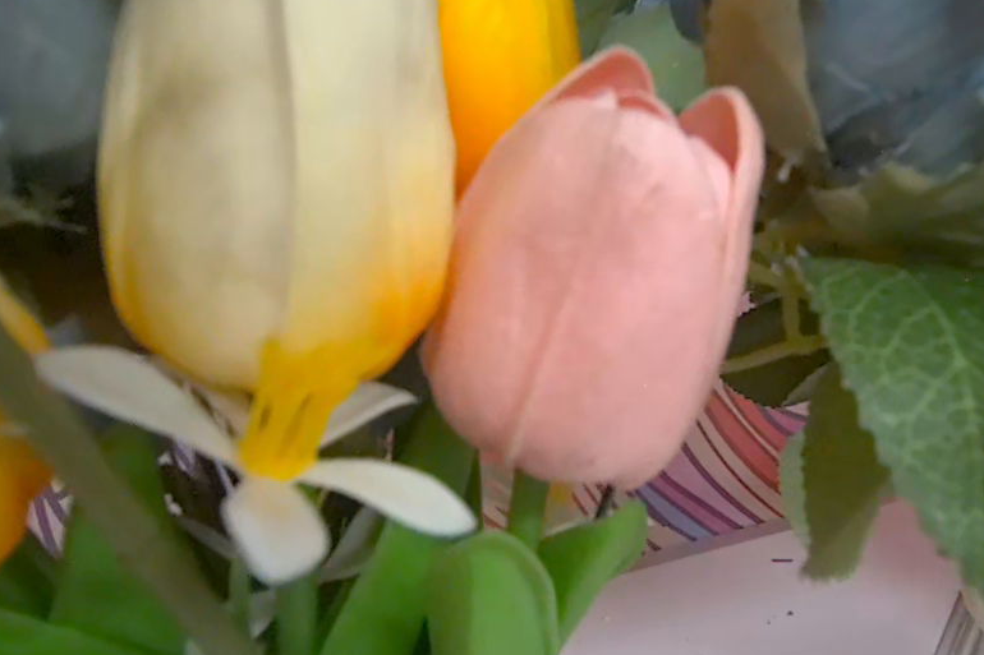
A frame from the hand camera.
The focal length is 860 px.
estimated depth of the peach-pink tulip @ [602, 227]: 83 millimeters
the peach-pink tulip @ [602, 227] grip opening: 30 millimeters
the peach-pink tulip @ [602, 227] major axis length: 43 millimeters
